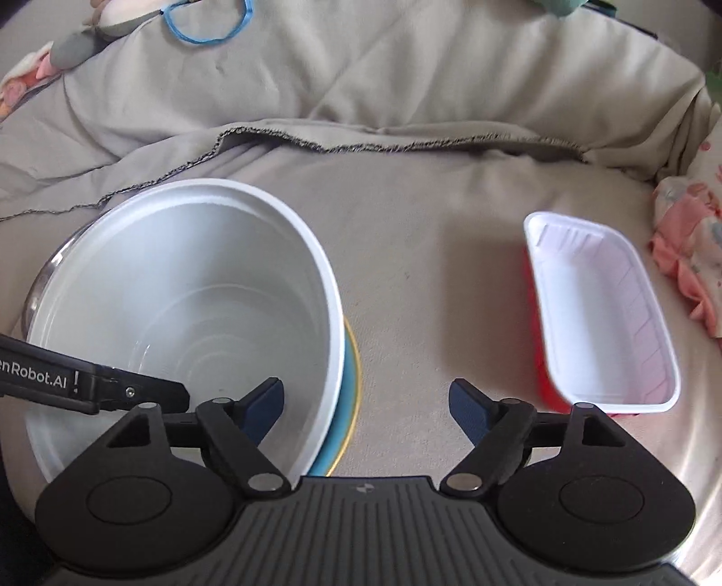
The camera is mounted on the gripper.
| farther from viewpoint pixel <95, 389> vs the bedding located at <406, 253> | the bedding located at <406, 253> |
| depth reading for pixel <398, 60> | 39 centimeters |
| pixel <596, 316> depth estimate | 23 centimeters |
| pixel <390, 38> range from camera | 37 centimeters |
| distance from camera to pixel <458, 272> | 26 centimeters |
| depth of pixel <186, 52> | 38 centimeters |
